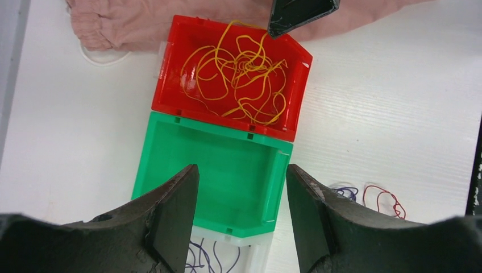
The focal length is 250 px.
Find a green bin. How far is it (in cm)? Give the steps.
Pixel: (149, 153)
Edges: (140, 161), (281, 193)
Apparent span = sqrt((281 - 140)^2 + (193 - 161)^2) = 145 px
Physical span: about 18.3 cm
Depth = focal length * physical span / apparent span = 250 * 18.3 / 145 = 31.6 cm
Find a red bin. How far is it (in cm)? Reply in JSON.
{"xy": [170, 74], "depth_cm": 30.1}
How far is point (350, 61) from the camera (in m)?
0.355
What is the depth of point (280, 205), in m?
0.358
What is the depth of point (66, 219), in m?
0.380
